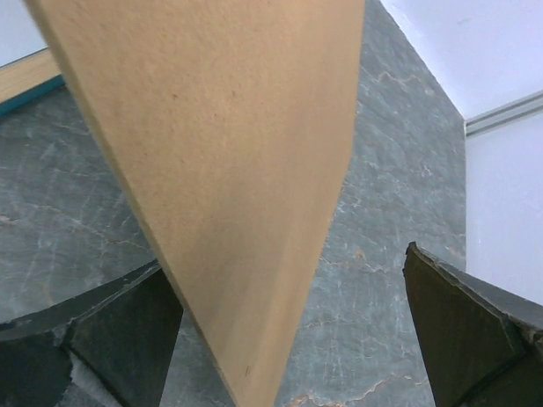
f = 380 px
### how far left or right do the fingers have to go to be in line with the board at x=173, y=110
Reply in plain English.
It comes to 2.6 centimeters left.

### how far away is the board at x=173, y=110 from the camera in this shot
Reply in plain English.
Estimated at 8.3 centimeters.

